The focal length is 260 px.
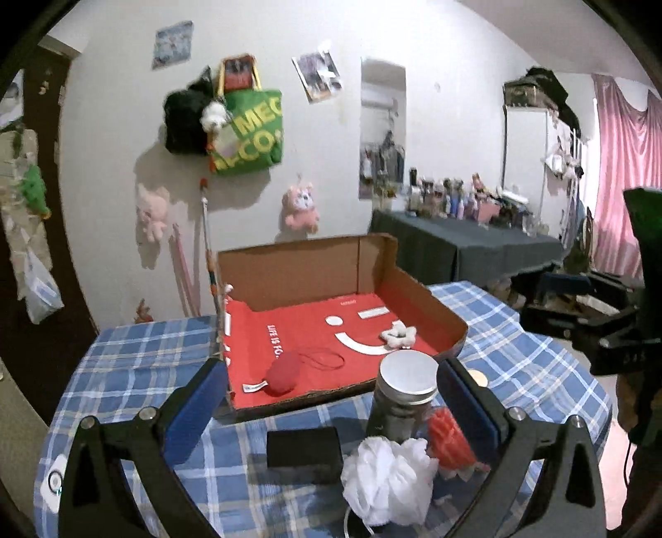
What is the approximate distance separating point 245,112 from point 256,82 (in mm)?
205

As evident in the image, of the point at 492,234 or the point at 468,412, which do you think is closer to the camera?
the point at 468,412

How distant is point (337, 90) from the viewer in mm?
1029

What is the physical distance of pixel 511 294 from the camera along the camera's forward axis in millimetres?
1591

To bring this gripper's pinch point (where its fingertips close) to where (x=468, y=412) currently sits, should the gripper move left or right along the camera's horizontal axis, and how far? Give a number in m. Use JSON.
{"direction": "right", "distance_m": 0.050}

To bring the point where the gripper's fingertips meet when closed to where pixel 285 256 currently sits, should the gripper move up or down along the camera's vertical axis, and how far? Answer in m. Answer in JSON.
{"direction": "up", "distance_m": 0.094}

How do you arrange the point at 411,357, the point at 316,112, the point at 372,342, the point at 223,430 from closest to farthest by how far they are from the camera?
the point at 411,357 → the point at 223,430 → the point at 372,342 → the point at 316,112

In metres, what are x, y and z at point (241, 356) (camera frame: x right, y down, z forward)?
(-0.136, 0.103, 0.354)

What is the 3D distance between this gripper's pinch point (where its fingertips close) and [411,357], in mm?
122

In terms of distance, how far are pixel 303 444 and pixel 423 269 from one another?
971mm

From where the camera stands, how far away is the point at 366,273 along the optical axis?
556 millimetres

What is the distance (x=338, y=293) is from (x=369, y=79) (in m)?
1.27

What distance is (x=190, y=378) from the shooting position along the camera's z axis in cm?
32.9

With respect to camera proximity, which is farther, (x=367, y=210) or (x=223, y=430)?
(x=367, y=210)

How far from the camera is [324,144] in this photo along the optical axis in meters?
1.16

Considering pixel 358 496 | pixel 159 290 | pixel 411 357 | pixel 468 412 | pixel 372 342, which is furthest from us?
pixel 159 290

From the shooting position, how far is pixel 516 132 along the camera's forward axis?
1308 mm

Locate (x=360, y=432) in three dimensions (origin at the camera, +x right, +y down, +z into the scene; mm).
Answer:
(35, 178, 273)

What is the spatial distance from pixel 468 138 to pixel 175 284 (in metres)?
2.11

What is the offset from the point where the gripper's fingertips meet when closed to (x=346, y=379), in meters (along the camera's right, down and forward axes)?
(0.021, 0.098, 0.217)

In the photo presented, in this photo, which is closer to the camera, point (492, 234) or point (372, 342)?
point (372, 342)

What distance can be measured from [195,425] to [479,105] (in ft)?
7.09

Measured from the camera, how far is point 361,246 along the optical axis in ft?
1.71

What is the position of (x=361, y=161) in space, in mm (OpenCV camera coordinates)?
(162, -686, 1261)

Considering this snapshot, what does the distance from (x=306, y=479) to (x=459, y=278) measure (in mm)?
896

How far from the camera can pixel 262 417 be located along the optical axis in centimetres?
27.6

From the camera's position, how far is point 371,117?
115.6cm
